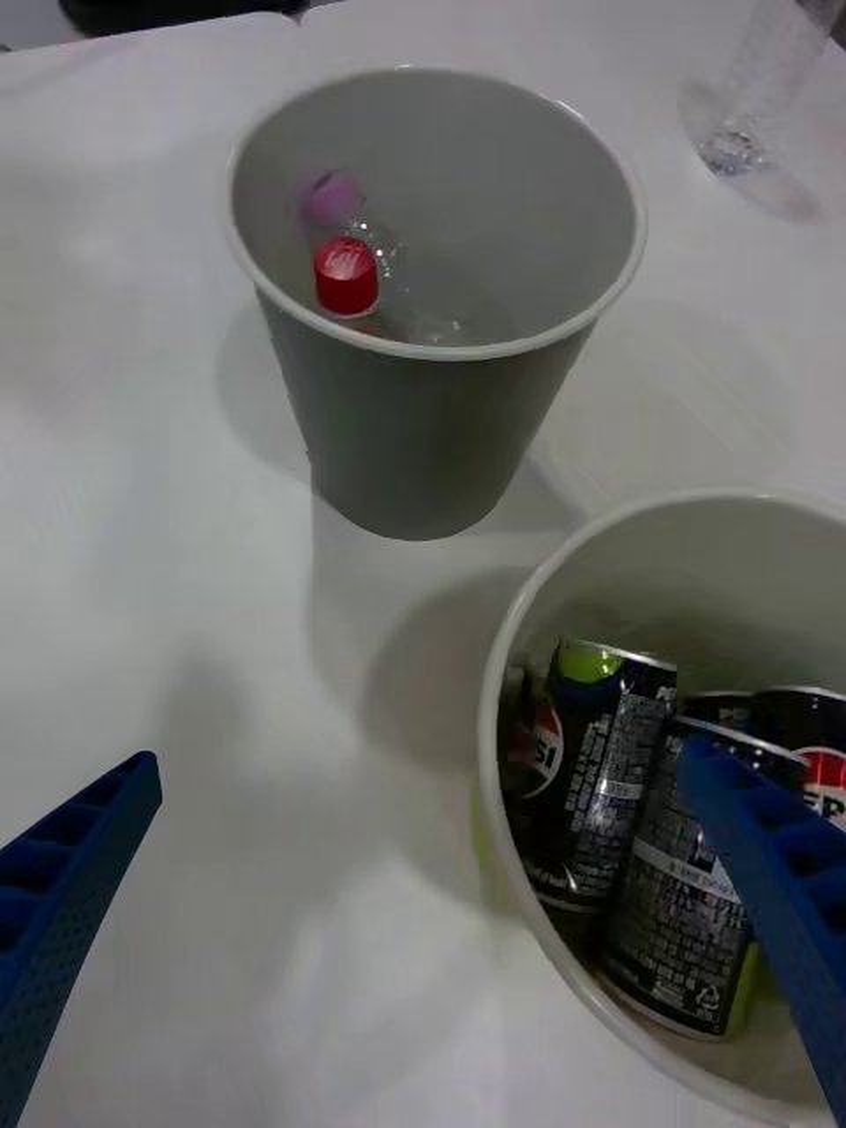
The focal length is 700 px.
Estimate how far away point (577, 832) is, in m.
0.270
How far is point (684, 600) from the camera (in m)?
0.333
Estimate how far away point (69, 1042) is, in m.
0.362
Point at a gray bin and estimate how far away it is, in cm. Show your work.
Location: (425, 459)
Opposite edges: (385, 69), (516, 468)
Size in the image = sqrt((516 - 385)^2 + (468 - 69)^2) = 420 px
Actual size: about 23.6 cm
Distance from the camera = focal length * actual size / size in the image = 700 * 23.6 / 420 = 39.3 cm
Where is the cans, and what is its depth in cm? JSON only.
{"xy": [608, 758], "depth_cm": 27.0}
